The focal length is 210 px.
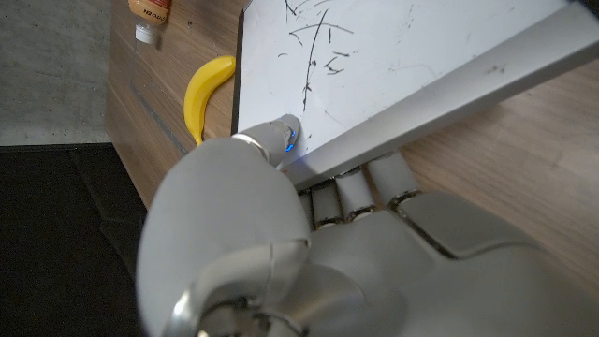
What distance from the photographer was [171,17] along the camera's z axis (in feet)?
1.439

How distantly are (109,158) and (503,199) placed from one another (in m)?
1.001

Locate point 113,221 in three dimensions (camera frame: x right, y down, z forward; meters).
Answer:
(-0.485, 0.116, 0.557)

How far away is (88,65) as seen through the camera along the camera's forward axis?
69.4 centimetres

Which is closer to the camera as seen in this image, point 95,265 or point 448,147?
point 448,147

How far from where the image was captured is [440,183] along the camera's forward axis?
0.589ft

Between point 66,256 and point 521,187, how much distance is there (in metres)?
0.740

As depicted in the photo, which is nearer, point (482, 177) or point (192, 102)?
point (482, 177)

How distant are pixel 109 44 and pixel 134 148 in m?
0.356

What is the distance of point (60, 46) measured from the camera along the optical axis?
633 mm

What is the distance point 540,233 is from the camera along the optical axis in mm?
147

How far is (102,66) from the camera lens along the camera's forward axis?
0.718 meters

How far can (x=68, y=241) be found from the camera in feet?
1.565

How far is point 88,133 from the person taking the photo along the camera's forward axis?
2.582 ft

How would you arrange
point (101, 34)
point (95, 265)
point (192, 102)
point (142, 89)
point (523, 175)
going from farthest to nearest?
point (101, 34)
point (142, 89)
point (95, 265)
point (192, 102)
point (523, 175)

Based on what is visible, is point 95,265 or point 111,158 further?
point 111,158

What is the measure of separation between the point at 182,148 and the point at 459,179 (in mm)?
470

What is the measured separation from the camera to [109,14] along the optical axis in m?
0.667

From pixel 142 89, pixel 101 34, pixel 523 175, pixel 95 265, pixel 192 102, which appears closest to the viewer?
pixel 523 175

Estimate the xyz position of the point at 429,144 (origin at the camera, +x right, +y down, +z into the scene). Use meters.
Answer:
(0.117, -0.024, 0.182)

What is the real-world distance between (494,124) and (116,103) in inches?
37.12

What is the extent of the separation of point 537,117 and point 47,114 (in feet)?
3.726

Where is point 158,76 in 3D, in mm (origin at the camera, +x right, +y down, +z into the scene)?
(-323, -213, 494)
